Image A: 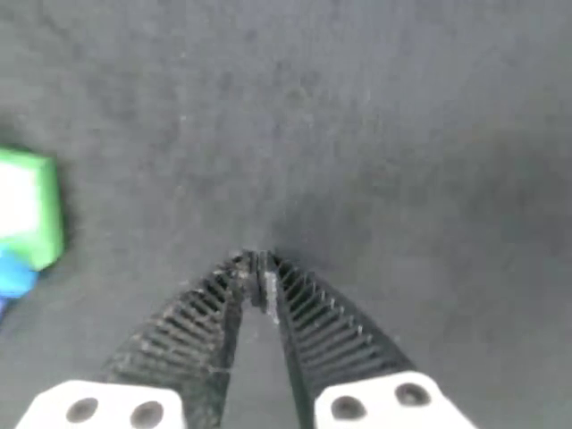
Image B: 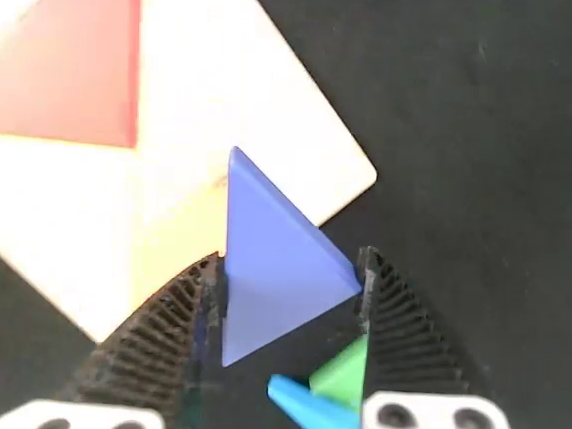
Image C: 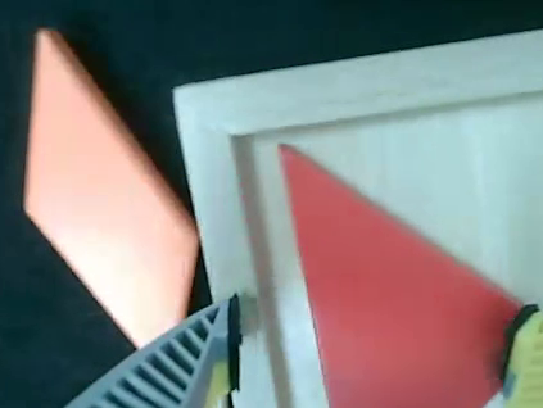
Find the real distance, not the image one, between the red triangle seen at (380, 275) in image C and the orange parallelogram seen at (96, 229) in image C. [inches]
approx. 2.4 inches
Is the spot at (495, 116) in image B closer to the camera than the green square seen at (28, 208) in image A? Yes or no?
no
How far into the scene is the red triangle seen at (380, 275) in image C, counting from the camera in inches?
approx. 4.8 inches
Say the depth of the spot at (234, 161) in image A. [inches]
approx. 4.8 inches
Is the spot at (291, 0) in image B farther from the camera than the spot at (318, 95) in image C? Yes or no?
yes
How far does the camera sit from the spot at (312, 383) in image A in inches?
approx. 3.2 inches
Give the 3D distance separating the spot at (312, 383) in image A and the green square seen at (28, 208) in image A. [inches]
approx. 3.8 inches
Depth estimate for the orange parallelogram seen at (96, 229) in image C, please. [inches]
approx. 4.7 inches
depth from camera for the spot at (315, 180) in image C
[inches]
approx. 4.6 inches
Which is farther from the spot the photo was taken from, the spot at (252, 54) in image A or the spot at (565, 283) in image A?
the spot at (565, 283) in image A
